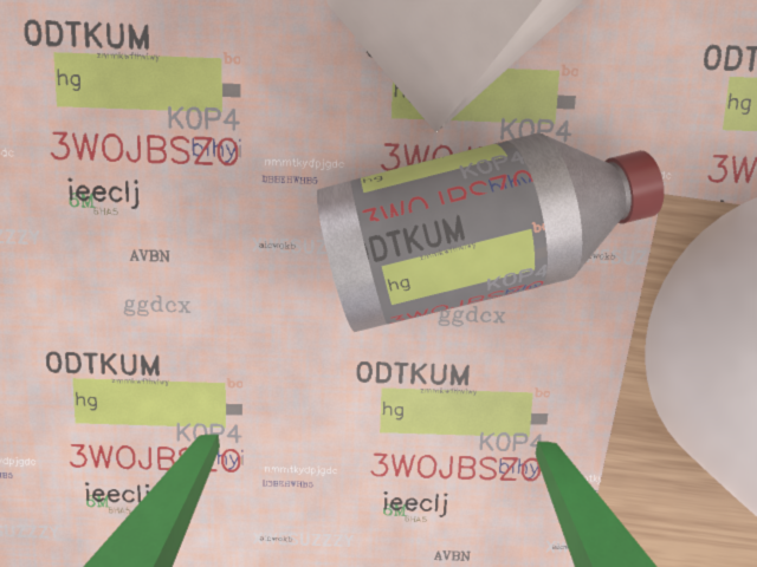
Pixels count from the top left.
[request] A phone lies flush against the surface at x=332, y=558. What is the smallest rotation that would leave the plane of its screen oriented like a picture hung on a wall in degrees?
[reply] 90
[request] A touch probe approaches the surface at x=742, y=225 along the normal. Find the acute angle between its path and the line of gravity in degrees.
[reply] 87
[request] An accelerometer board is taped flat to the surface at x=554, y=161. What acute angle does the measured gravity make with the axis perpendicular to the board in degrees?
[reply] 37
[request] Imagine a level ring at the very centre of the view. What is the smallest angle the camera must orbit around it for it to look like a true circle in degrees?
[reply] 9
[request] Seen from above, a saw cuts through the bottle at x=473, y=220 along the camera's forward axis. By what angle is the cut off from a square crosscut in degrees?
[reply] 14
